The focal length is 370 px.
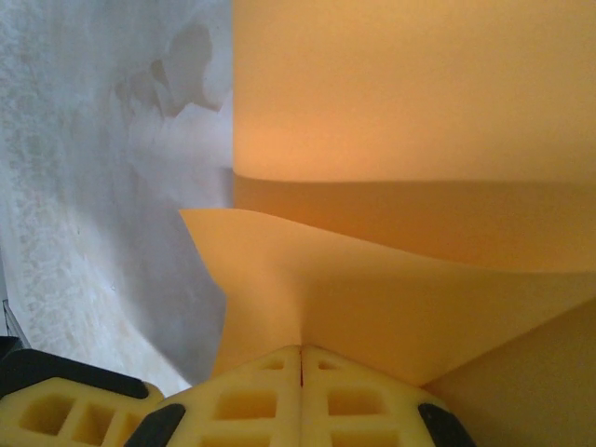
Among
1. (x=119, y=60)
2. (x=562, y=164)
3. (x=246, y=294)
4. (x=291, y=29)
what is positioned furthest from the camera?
(x=119, y=60)

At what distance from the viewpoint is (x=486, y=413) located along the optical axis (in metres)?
0.065

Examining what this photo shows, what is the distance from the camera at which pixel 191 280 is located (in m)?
0.135

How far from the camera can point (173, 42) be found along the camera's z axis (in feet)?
0.395

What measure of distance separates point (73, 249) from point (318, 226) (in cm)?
22.2

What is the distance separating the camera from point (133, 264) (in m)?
0.172

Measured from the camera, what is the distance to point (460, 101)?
0.200 ft

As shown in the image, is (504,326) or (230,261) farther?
(230,261)

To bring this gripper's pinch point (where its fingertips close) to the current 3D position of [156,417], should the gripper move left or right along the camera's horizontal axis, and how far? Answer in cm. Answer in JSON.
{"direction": "left", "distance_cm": 2.4}

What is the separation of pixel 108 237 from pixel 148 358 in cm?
6.6

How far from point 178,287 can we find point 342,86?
0.333ft

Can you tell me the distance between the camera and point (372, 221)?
0.250 ft

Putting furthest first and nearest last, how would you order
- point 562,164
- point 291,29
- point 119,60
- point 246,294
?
1. point 119,60
2. point 246,294
3. point 291,29
4. point 562,164

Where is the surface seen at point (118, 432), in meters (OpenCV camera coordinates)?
(-0.048, 0.055, 0.098)

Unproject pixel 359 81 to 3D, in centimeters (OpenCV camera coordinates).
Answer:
(1.2, -2.9, 7.3)

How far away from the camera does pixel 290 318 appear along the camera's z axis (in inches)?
3.80

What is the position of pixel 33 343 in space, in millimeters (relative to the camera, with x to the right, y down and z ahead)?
(-305, 134, 418)

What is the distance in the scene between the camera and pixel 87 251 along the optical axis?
22.1 centimetres

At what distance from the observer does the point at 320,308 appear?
0.290ft

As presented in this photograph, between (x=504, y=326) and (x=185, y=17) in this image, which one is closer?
(x=504, y=326)

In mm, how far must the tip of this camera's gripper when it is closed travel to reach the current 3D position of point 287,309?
15

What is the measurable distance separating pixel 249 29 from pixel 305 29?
2.0 centimetres

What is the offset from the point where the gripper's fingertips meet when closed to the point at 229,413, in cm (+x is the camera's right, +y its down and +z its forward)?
(-1.4, 0.1, -2.3)

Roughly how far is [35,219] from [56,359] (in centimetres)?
26.2

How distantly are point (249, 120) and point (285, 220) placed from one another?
29mm

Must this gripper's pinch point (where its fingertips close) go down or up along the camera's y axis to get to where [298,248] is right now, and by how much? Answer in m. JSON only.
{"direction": "up", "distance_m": 0.030}

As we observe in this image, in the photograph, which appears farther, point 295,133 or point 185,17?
point 185,17
